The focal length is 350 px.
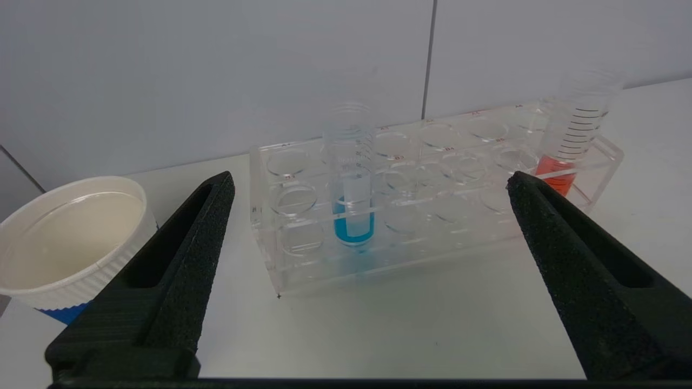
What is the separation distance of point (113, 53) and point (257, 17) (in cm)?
12.0

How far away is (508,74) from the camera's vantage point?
38.0 centimetres

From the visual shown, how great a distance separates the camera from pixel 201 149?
1.185ft

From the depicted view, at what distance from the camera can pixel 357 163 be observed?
20.1 centimetres

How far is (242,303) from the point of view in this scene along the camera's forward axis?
252 millimetres

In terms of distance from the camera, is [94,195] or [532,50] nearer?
[94,195]

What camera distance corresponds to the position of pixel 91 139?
0.327 metres

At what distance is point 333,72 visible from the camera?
1.097ft

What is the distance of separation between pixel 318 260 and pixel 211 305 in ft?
0.280

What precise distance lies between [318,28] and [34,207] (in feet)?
0.793

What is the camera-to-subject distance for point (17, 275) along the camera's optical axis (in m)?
0.183

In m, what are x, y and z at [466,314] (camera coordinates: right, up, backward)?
(0.084, -0.082, -0.233)

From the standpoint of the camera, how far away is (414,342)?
0.222 metres

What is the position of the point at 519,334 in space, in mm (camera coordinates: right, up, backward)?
(113, -91, -220)

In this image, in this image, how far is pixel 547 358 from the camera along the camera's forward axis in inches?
8.23

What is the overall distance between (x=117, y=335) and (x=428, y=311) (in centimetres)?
20.8

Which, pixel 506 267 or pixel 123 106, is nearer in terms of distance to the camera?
pixel 506 267

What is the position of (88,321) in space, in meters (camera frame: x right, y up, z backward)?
(-0.048, -0.024, -0.065)

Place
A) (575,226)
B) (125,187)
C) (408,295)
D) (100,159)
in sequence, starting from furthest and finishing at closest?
1. (100,159)
2. (408,295)
3. (125,187)
4. (575,226)

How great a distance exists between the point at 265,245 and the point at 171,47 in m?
0.191

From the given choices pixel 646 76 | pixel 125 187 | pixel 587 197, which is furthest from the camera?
pixel 646 76

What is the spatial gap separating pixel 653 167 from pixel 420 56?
24.2cm
